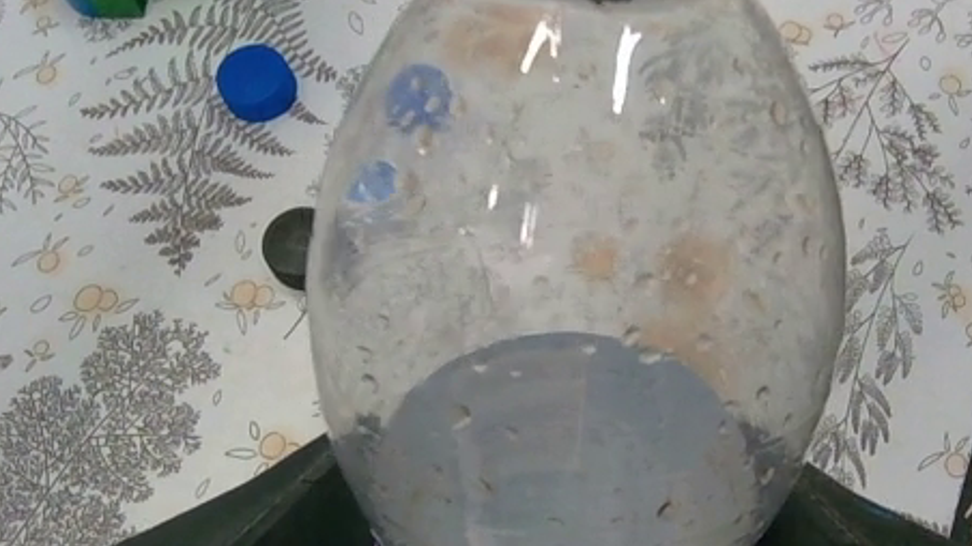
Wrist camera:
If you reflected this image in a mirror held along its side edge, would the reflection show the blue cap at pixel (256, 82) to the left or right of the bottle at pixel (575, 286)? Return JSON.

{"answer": "right"}

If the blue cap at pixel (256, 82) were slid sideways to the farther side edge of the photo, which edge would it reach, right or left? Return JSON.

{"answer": "right"}

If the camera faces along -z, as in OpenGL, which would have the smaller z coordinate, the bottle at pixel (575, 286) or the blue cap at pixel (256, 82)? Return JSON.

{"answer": "the blue cap"}

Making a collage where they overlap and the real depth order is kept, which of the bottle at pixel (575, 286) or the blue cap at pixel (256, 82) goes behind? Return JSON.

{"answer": "the blue cap"}

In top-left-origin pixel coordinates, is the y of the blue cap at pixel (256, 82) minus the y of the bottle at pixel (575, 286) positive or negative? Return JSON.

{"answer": "negative"}

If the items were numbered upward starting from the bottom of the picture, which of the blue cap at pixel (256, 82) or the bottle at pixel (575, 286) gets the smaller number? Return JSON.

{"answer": "the bottle"}

